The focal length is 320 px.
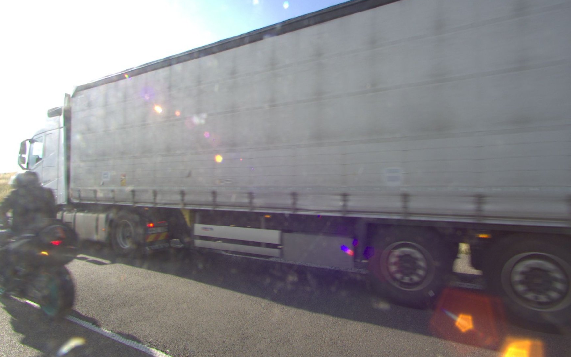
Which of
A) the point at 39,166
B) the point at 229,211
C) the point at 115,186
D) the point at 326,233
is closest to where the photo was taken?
the point at 326,233

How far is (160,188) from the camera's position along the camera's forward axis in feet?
20.6

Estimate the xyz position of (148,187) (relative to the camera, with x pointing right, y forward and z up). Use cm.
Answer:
(-279, 648, -18)

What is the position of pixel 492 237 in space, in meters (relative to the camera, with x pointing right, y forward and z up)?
(2.39, 3.79, -0.66)

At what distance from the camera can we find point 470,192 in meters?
3.69

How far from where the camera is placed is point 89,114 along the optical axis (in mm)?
7648

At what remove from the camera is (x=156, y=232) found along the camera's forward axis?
6312 mm

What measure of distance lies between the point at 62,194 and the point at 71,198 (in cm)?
10

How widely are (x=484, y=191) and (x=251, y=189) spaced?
315 centimetres

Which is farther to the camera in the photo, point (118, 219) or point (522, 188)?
point (118, 219)

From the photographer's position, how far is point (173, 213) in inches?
284

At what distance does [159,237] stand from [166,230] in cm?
24

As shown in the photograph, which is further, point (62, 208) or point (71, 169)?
point (71, 169)

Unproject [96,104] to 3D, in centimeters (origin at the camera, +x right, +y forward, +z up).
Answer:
(-446, 752, 168)

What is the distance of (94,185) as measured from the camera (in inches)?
294

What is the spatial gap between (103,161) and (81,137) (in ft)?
3.73

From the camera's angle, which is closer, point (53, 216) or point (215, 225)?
point (53, 216)

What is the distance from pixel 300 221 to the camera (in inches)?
200

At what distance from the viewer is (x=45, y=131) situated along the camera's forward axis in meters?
8.96

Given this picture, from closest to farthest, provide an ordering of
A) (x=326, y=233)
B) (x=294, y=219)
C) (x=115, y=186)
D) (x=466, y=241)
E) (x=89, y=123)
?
(x=466, y=241) → (x=326, y=233) → (x=294, y=219) → (x=115, y=186) → (x=89, y=123)

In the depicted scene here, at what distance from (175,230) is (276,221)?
2629mm

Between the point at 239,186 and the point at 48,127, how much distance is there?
7.11 m

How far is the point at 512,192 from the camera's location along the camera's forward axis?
3.49 meters
